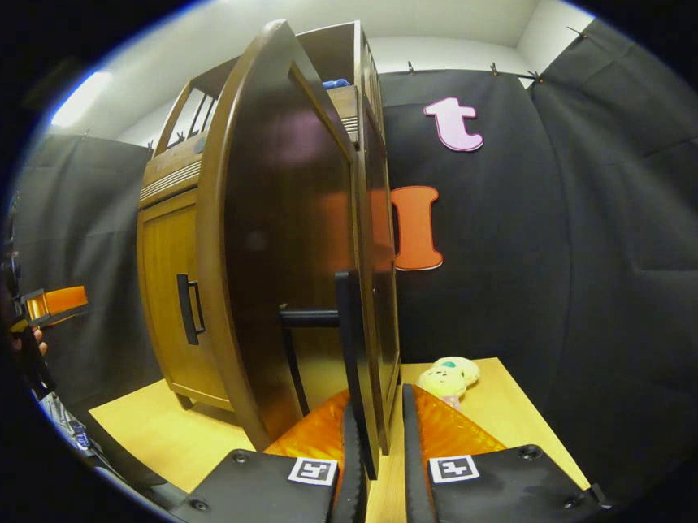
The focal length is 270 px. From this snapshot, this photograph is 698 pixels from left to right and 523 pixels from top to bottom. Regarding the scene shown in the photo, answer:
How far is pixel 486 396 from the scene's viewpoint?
529 millimetres

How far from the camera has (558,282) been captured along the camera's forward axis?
697 millimetres

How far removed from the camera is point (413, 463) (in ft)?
0.21

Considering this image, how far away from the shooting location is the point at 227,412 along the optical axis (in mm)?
539

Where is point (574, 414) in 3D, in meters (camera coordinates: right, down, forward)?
(0.887, 0.697, 0.564)

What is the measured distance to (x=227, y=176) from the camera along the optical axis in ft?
0.34

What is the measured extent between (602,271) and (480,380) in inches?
24.94

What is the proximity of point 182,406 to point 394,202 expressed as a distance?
99.6cm

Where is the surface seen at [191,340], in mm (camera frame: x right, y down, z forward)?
(-293, 154, 392)

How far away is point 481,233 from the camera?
79.3 cm

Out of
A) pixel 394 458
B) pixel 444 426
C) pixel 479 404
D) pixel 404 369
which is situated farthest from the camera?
pixel 404 369

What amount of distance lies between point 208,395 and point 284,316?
1.803 feet

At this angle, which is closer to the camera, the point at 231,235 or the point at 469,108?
the point at 231,235

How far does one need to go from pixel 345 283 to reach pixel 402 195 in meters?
0.81

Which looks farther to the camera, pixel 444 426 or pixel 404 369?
pixel 404 369

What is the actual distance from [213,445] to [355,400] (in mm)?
579

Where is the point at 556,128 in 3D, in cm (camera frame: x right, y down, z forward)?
(77.9, -62.7, 64.8)

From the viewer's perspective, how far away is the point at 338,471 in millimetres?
60

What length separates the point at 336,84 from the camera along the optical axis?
0.37m

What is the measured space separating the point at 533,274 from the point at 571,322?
266 mm

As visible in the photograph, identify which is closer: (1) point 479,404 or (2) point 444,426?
(2) point 444,426

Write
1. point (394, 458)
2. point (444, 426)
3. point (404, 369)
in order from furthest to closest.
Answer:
point (404, 369) → point (394, 458) → point (444, 426)

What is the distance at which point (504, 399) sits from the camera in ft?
1.60
